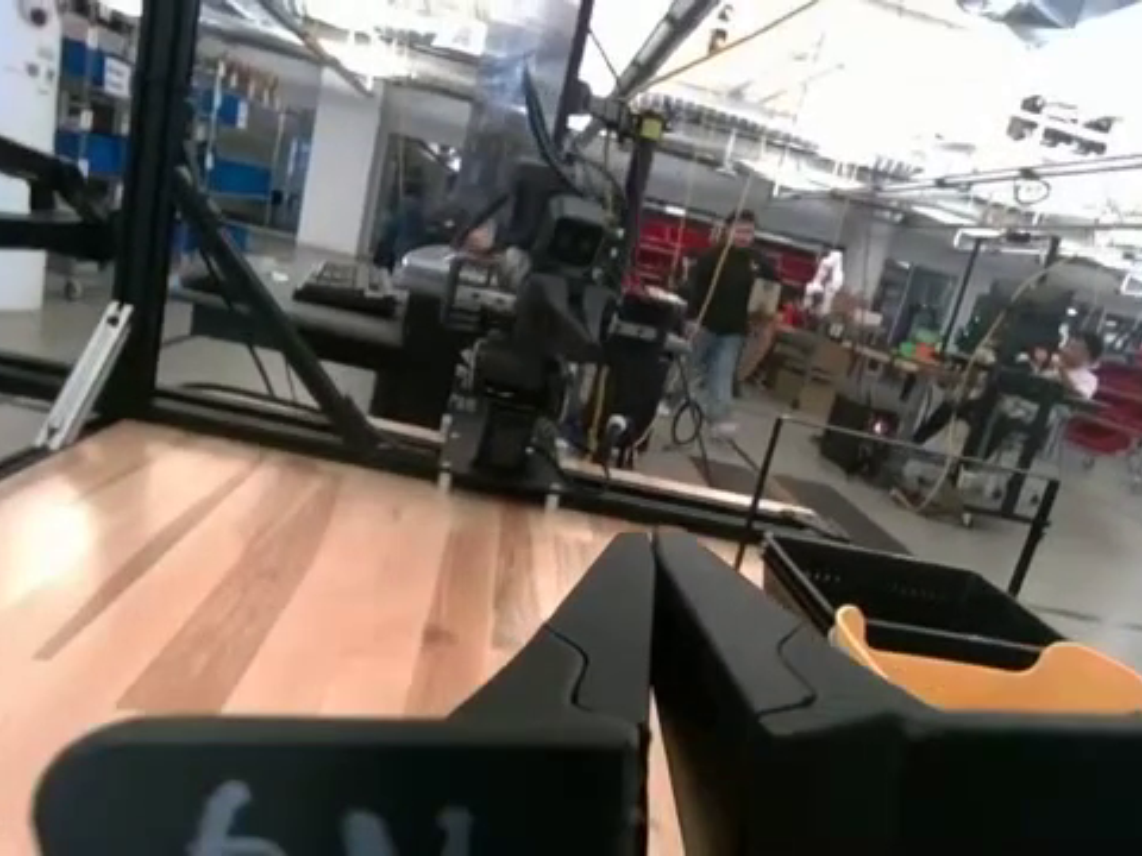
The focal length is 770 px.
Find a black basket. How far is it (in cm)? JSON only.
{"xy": [900, 593], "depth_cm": 49.8}
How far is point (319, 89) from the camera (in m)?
4.95
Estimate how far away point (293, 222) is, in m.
5.08
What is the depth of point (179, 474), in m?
0.64
